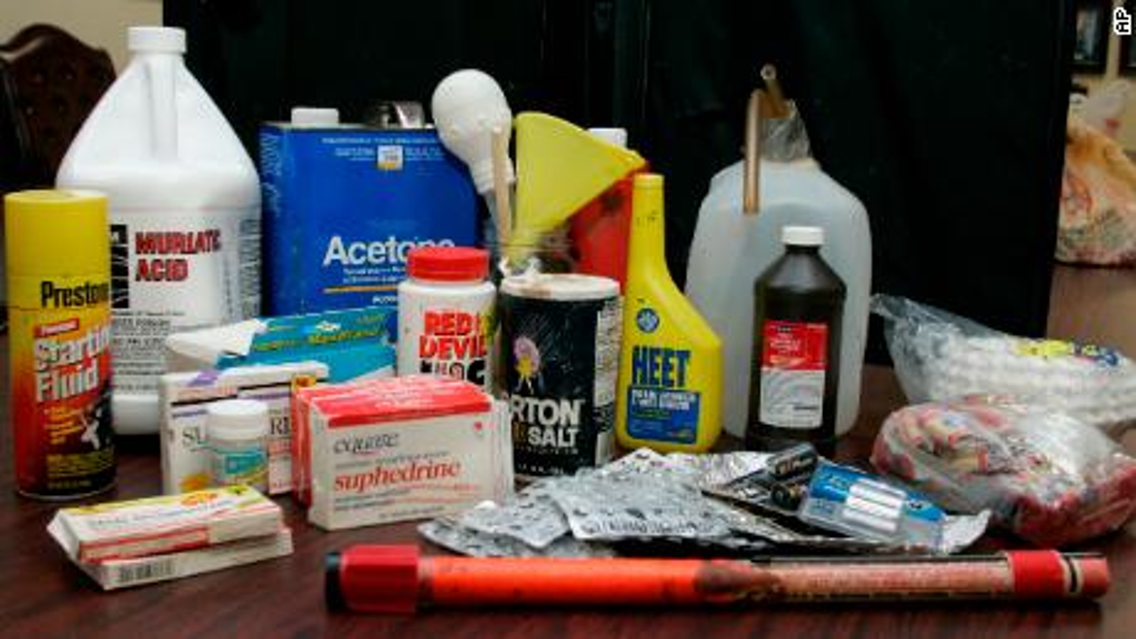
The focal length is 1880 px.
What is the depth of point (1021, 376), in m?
1.246
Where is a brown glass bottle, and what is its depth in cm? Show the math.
Pixel: (796, 349)
Endpoints: (789, 445), (803, 228)
Apparent size = sqrt((803 - 789)^2 + (445 - 228)^2) = 217 px
Physical size ≈ 13.9 cm
Distance from the camera = focal length * physical size / apparent size = 1880 * 13.9 / 217 = 120.4 cm
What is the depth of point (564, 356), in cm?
115.1
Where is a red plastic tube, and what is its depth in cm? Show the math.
Pixel: (697, 576)
Endpoints: (327, 583), (1105, 576)
Apparent size = sqrt((1105 - 327)^2 + (583 - 576)^2) = 778 px
Physical size ≈ 41.5 cm
Distance from the camera = focal length * physical size / apparent size = 1880 * 41.5 / 778 = 100.3 cm
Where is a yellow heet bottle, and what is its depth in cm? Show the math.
Pixel: (663, 346)
Endpoints: (643, 173), (677, 450)
Apparent size = sqrt((677 - 643)^2 + (450 - 173)^2) = 279 px
Physical size ≈ 18.2 cm
Distance from the camera = focal length * physical size / apparent size = 1880 * 18.2 / 279 = 122.6 cm
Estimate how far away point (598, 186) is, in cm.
126.6
